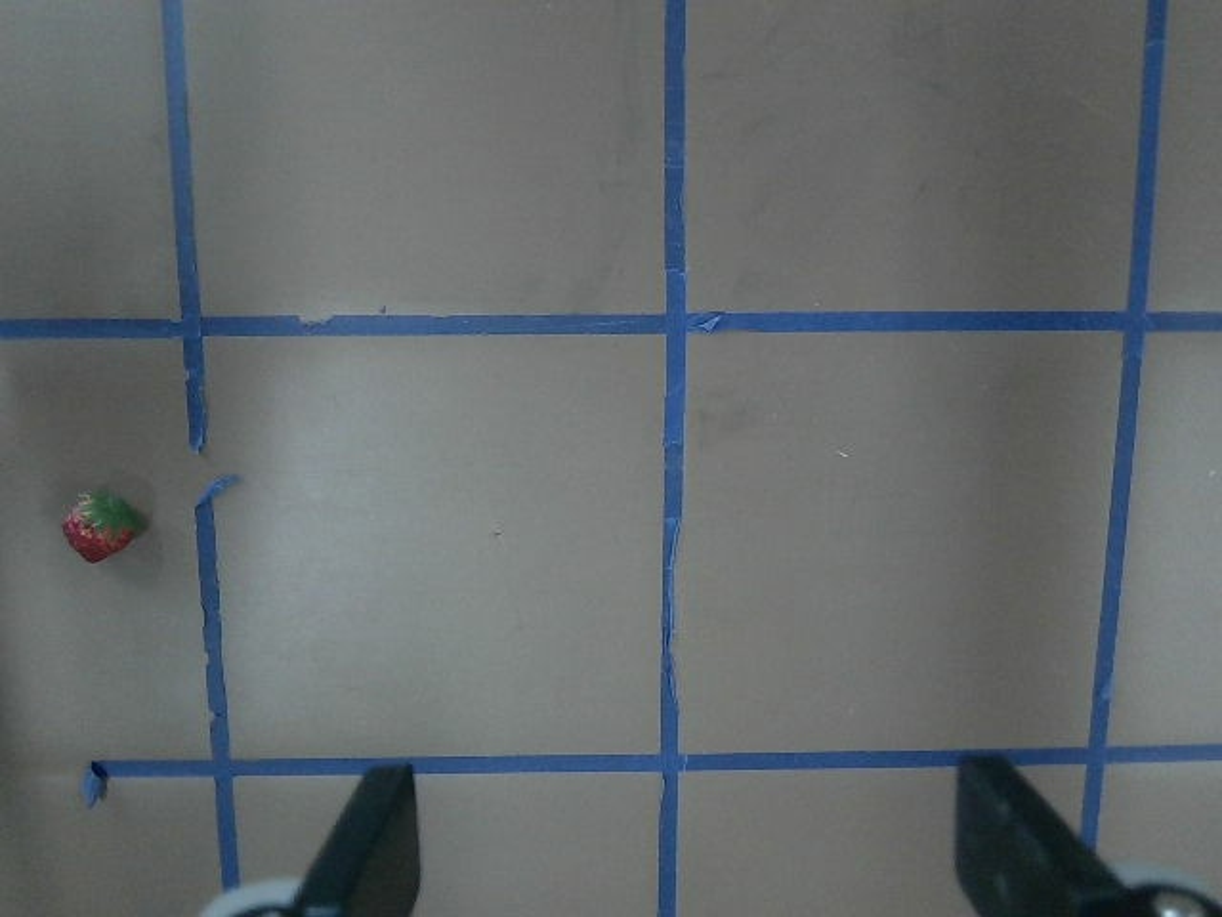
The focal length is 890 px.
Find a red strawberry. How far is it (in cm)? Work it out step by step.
Pixel: (100, 526)
Endpoints: (77, 505), (124, 547)
Size in pixels = sqrt((124 - 77)**2 + (547 - 505)**2) = 63 px
Actual size ~ 3.0 cm
Distance = focal length * actual size / size in pixels = 890 * 3.0 / 63 = 42.4 cm
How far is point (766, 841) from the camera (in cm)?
50.2
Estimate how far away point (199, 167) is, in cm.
43.2
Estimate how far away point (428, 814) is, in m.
0.49
